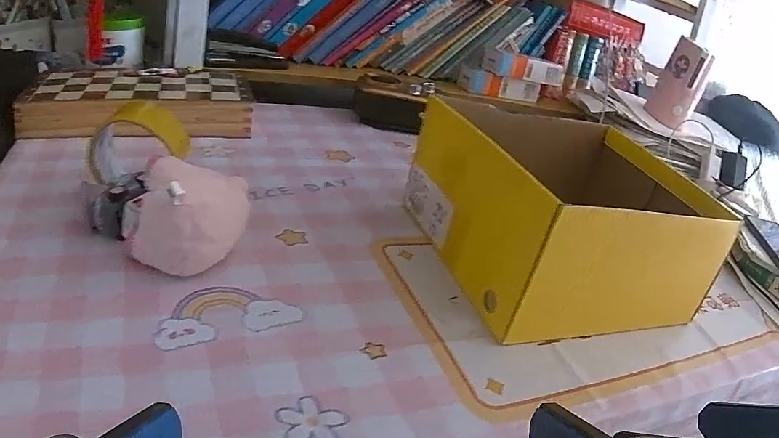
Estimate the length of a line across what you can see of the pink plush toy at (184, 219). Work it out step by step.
True span ~ 7.8 cm
Edge pixels: (168, 273), (201, 167)
Span in the image = sqrt((201 - 168)**2 + (273 - 167)**2) = 111 px
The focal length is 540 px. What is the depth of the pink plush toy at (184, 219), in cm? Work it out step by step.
Distance from the camera = focal length * true span / span in the image = 540 * 7.8 / 111 = 37.9 cm
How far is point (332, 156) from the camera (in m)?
0.622
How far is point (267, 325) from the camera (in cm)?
36.2
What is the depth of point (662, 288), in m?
0.410
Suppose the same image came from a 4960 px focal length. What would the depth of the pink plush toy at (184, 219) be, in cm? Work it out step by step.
Distance from the camera = focal length * true span / span in the image = 4960 * 7.8 / 111 = 348.5 cm
